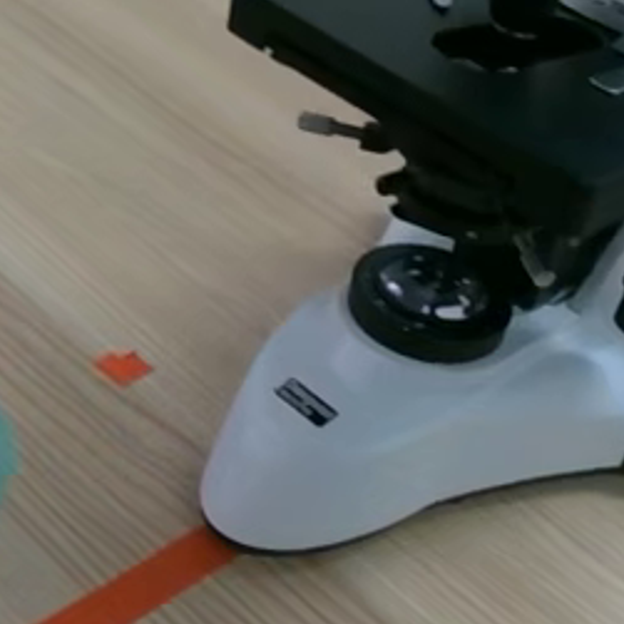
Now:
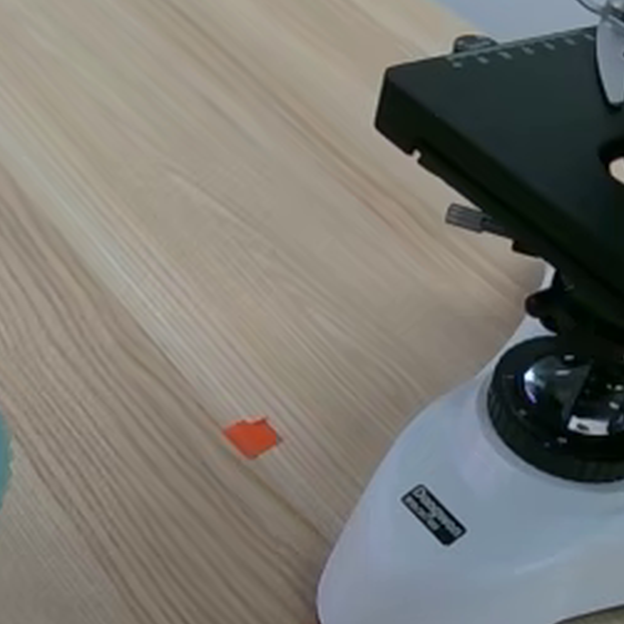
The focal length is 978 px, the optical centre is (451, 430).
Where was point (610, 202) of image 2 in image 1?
[450, 76]
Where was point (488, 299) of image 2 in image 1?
[337, 243]
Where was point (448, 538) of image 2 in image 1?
[321, 420]
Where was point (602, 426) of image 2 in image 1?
[456, 310]
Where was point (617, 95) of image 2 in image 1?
[444, 1]
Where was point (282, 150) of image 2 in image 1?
[128, 118]
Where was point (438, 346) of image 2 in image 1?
[296, 285]
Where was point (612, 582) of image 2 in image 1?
[475, 460]
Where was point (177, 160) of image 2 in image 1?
[24, 128]
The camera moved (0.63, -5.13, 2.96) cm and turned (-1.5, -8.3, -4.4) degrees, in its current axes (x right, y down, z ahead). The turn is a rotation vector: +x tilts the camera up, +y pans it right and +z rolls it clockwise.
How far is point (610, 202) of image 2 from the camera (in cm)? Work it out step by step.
In image 1: (450, 76)
Lens distortion: small
Without the rotation = (450, 76) rotated by (1.5, 8.3, 4.4) degrees = (622, 49)
Parallax in y = 49 − 202 = -153 px
Pixels from centre = 49 − 430 = -381 px
Depth = (focal length × move down − pixels from centre × move ahead) / parallax = (978 × (-5.13) − (-381) × 2.96) / (-153) = (-5017.14 − (-1127.76)) / (-153) = -3889.38 / (-153) = 25.4 cm
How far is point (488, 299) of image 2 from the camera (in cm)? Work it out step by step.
In image 1: (337, 243)
Lens distortion: small
Without the rotation = (337, 243) rotated by (1.5, 8.3, 4.4) degrees = (494, 215)
Parallax in y = 215 − 299 = -84 px
Pixels from centre = 215 − 430 = -215 px
Depth = (focal length × move down − pixels from centre × move ahead) / parallax = (978 × (-5.13) − (-215) × 2.96) / (-84) = (-5017.14 − (-636.4)) / (-84) = -4380.74 / (-84) = 52.2 cm
